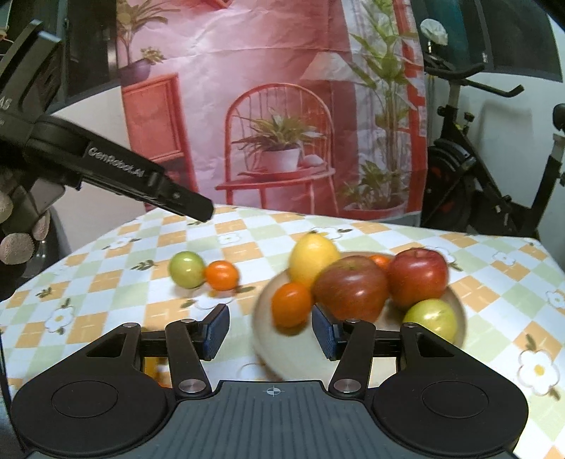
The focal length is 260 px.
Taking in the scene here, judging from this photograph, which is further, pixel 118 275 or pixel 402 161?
pixel 402 161

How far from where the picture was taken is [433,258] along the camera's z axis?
0.199 metres

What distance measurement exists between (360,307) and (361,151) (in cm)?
94.2

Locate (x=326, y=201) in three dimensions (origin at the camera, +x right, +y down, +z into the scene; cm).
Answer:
(22.2, -18.4, 102.9)

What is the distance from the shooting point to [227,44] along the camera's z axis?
687 mm

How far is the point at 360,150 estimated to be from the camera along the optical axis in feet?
3.167

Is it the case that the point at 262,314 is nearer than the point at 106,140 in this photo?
No

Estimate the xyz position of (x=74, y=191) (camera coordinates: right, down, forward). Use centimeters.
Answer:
(-96.5, -27.5, 101.3)

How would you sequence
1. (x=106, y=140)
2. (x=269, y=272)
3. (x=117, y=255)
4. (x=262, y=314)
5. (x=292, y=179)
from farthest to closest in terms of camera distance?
(x=292, y=179) → (x=117, y=255) → (x=269, y=272) → (x=262, y=314) → (x=106, y=140)

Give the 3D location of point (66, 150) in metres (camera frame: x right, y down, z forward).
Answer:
(-0.098, -0.047, 0.092)

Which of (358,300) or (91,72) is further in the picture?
(91,72)

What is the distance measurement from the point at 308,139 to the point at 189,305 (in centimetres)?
80.6

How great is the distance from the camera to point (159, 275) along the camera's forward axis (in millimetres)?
349

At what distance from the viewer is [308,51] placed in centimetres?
74.9

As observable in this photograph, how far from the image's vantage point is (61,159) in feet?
0.305

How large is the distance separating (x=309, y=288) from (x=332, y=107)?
0.860 m

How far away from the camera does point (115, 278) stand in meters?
0.351

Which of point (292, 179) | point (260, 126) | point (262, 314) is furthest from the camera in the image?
point (292, 179)

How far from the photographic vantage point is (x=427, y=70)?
0.755m

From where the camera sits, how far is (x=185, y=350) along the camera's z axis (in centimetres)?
7.4

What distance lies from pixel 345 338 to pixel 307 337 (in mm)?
133

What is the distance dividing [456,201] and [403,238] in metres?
0.932

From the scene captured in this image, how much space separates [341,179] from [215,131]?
51.8 centimetres
